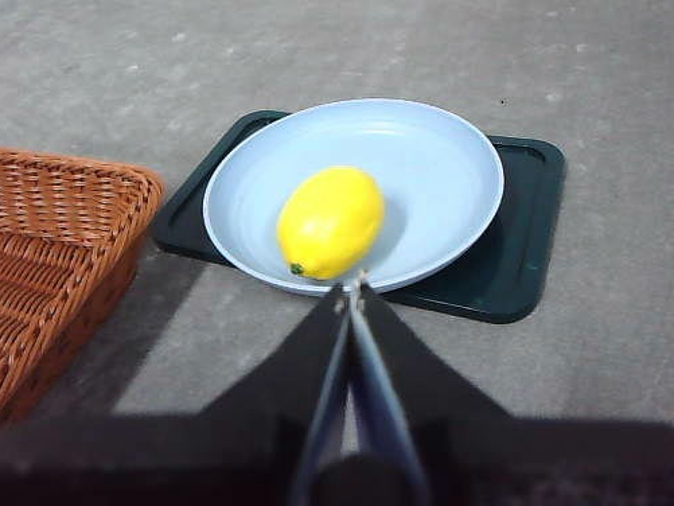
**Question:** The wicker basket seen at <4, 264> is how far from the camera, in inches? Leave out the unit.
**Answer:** 16

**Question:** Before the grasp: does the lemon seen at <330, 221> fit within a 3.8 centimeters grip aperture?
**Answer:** Nope

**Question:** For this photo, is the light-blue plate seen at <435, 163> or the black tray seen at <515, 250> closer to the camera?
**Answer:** black tray

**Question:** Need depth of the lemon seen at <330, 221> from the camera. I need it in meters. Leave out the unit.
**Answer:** 0.34

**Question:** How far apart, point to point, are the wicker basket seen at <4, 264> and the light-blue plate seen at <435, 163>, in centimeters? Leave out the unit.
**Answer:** 31

